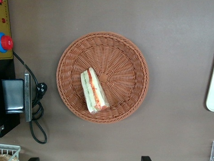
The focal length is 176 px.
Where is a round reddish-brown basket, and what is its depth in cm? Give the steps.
Pixel: (123, 61)
Opposite edges: (56, 77), (148, 77)
Span in the image = 148 - 56 = 92 px
Physical span ~ 29.0 cm
Distance = focal length * physical span / span in the image = 176 * 29.0 / 92 = 55.5 cm
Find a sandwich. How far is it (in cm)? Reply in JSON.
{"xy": [94, 90], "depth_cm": 52.5}
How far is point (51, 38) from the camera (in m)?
0.578
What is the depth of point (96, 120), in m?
0.584
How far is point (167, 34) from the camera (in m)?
0.584
